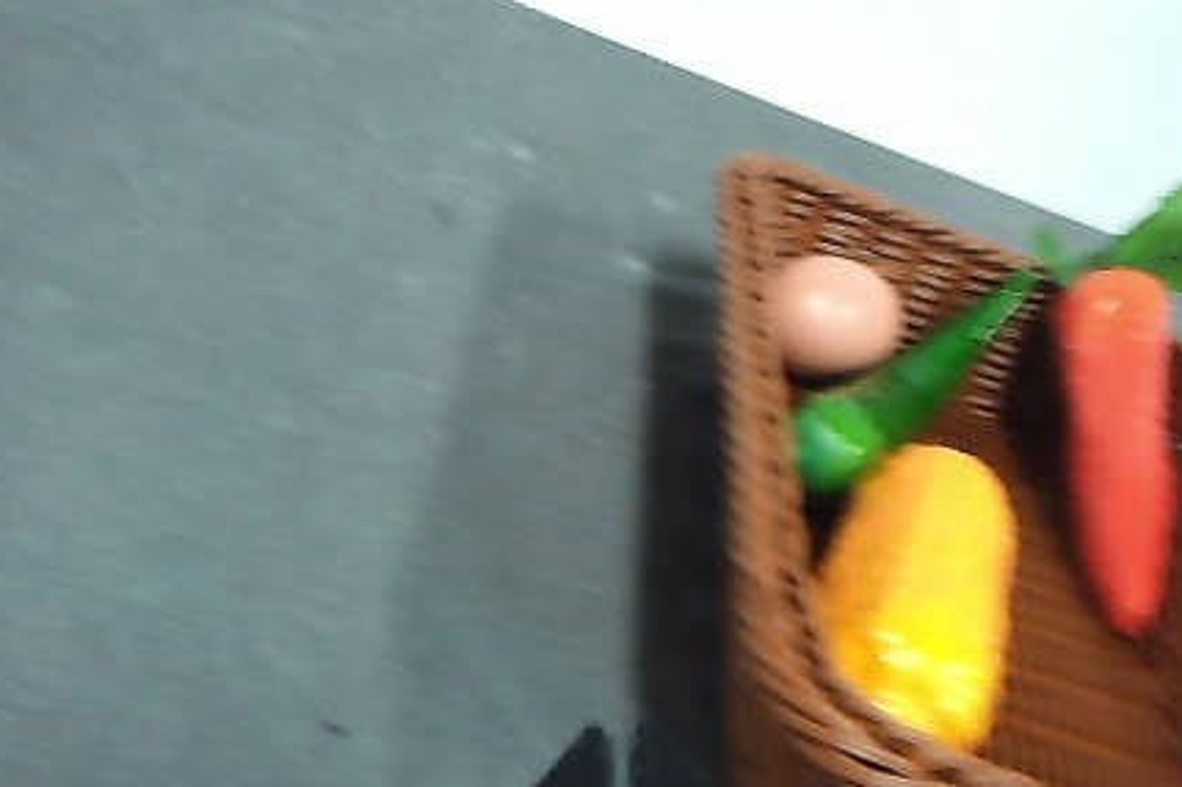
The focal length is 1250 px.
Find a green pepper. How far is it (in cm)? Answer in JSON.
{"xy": [904, 385], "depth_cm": 41.2}
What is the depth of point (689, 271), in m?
0.515
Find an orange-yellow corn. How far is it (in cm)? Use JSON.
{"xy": [921, 589], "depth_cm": 28.2}
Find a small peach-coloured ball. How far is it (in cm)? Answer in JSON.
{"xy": [829, 307], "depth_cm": 43.1}
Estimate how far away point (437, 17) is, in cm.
64.0
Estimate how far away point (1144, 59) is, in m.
0.734
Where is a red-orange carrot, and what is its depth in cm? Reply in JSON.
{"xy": [1119, 437], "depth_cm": 42.3}
